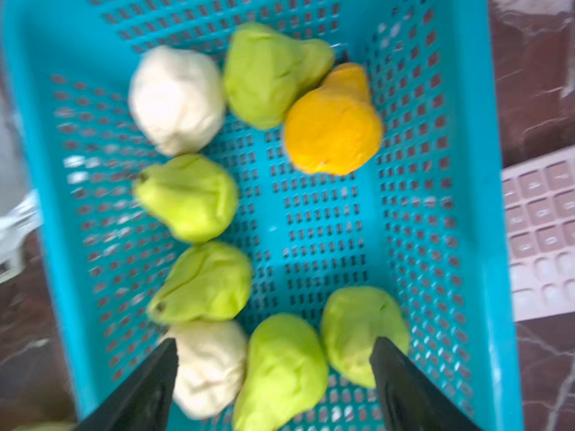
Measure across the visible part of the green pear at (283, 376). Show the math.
True span: about 6.4 cm
Edge pixels: (246, 368), (327, 386)
Span in pixels = sqrt((327 - 246)^2 + (386 - 368)^2) = 83 px
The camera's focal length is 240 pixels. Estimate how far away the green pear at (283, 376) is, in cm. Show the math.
Distance from the camera = focal length * true span / span in pixels = 240 * 6.4 / 83 = 18.5 cm
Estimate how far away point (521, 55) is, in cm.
19.9
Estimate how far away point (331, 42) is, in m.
0.209
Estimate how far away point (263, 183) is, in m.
0.238
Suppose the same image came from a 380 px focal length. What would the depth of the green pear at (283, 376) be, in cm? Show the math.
Distance from the camera = focal length * true span / span in pixels = 380 * 6.4 / 83 = 29.3 cm
